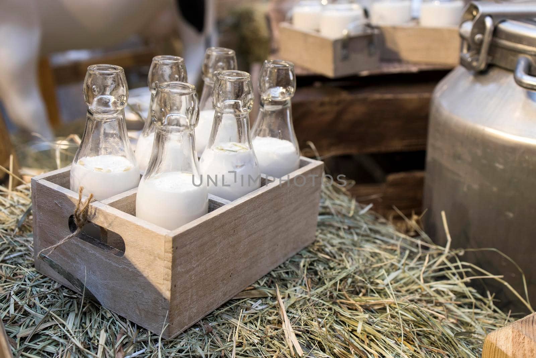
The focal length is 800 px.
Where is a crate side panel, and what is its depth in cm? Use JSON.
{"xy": [241, 246], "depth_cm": 92.1}
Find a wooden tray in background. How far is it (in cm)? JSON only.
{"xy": [329, 51], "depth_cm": 140.2}
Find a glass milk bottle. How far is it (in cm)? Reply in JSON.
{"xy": [169, 168], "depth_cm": 86.7}
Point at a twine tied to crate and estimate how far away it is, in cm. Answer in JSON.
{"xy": [77, 220], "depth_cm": 87.2}
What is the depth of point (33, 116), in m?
1.755
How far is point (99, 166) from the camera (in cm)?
89.8
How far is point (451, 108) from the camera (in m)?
1.169
